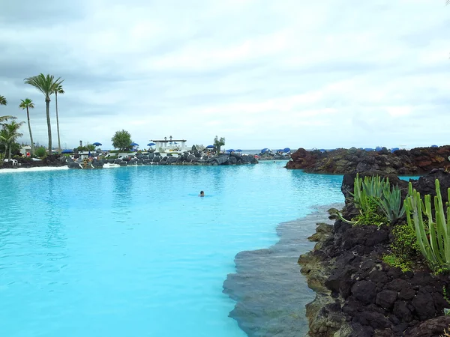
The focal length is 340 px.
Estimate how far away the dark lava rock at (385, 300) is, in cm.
498.4
